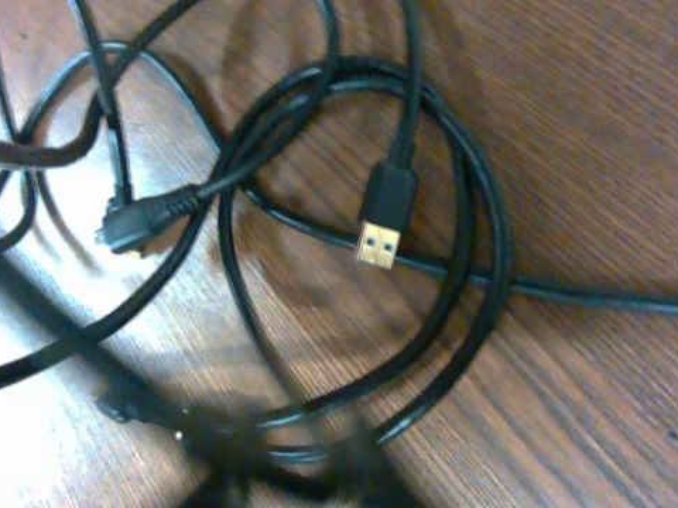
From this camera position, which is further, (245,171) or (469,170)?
(245,171)

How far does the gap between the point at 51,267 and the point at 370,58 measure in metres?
0.176

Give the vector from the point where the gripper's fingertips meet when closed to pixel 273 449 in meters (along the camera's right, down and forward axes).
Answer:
(-0.016, 0.033, 0.062)

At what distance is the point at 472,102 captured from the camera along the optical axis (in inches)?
6.20

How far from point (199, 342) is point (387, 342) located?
2.98 inches

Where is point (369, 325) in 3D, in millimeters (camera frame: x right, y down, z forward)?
(10, 24, 158)

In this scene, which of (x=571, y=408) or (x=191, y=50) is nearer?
(x=571, y=408)

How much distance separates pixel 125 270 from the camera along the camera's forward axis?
0.197 metres

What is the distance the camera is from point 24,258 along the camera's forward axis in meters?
0.221

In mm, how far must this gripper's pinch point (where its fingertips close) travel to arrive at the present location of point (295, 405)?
70

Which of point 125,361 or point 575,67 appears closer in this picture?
point 575,67

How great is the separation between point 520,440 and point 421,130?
104 mm

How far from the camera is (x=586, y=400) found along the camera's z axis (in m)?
0.134

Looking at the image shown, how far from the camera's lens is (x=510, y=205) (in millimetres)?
149

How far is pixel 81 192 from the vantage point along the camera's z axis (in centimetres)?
21.3

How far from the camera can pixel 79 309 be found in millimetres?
203

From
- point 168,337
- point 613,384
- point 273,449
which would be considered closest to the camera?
point 613,384

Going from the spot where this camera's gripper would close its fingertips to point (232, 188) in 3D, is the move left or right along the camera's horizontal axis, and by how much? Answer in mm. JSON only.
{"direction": "left", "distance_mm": 34}

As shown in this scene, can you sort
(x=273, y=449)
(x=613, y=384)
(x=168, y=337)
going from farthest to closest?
(x=168, y=337) > (x=273, y=449) > (x=613, y=384)

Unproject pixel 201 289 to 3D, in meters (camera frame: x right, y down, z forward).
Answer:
(-0.056, 0.015, 0.183)

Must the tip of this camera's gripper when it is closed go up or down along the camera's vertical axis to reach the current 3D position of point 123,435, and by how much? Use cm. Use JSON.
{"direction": "down", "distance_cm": 4.1}

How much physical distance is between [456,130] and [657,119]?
0.184 ft

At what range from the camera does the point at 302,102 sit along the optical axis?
0.170 m

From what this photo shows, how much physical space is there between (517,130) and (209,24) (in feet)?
0.462

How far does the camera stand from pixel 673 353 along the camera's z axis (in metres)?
0.130

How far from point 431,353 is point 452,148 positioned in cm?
6.6

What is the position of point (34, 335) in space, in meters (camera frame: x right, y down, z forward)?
(-0.147, 0.039, 0.210)
